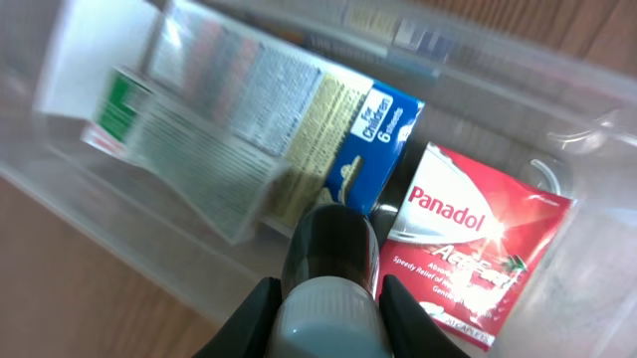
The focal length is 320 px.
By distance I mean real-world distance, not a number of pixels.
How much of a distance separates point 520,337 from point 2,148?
0.438m

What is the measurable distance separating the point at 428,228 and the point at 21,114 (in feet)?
1.193

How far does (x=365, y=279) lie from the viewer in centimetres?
8.6

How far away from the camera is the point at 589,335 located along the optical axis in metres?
0.176

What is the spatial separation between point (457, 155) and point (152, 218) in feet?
0.748

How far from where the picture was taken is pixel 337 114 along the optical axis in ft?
0.579

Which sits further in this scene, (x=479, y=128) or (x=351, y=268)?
(x=479, y=128)

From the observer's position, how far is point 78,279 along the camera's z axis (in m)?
0.284

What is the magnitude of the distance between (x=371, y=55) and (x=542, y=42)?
0.094 m

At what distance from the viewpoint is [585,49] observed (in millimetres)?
171

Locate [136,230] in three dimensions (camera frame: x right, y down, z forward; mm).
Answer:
(-150, 42, 262)

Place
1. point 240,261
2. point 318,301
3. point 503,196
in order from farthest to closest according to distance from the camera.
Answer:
point 240,261 → point 503,196 → point 318,301

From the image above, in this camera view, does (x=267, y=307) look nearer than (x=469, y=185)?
Yes

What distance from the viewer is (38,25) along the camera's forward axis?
282mm

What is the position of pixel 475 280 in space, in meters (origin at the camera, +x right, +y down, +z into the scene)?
(0.075, 0.050, 0.156)

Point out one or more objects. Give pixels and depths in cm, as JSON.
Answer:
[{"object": "red Panadol box", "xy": [468, 239], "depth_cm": 15.7}, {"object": "blue box", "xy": [373, 139], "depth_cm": 17.1}, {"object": "white cap", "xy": [330, 320], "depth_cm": 6.6}]

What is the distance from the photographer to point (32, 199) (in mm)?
295

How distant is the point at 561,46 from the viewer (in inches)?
6.84
